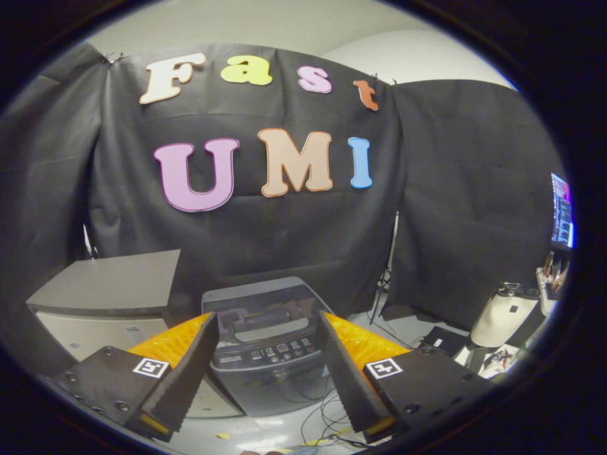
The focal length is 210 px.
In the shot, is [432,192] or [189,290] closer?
[189,290]

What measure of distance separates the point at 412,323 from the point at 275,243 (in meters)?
1.377

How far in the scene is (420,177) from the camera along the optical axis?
1020mm

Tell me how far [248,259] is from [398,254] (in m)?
0.992

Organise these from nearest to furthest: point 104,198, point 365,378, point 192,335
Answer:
point 365,378, point 192,335, point 104,198

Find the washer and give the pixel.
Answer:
[263, 344]

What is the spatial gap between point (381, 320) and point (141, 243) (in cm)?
164.5

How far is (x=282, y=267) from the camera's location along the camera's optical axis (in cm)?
85.0

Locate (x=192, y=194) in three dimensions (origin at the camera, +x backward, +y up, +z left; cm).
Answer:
(-61.2, 13.2, 36.5)

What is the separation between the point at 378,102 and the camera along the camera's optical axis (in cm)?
87.5

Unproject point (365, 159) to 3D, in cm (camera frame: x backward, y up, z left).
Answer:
(-91.8, 37.2, -30.6)

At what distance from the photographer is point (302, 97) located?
2.263 feet

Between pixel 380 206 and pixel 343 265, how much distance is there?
1.287ft

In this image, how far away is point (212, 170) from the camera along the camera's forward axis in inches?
24.54

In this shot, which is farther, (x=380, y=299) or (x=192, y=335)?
(x=380, y=299)

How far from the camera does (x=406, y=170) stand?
1.078 metres

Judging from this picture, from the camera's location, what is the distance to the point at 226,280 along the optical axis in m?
0.749

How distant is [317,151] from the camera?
0.780m
